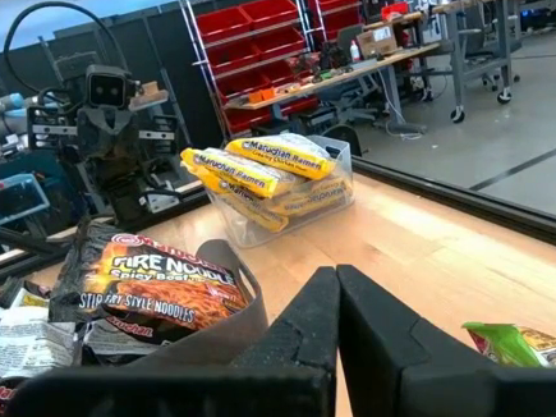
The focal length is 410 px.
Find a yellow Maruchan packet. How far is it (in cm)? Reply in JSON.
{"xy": [285, 151], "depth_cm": 52.6}
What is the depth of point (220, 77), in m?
4.388
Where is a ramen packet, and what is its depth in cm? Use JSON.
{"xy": [518, 347], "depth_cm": 15.7}
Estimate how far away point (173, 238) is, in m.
0.643
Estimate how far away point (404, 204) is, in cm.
53.2
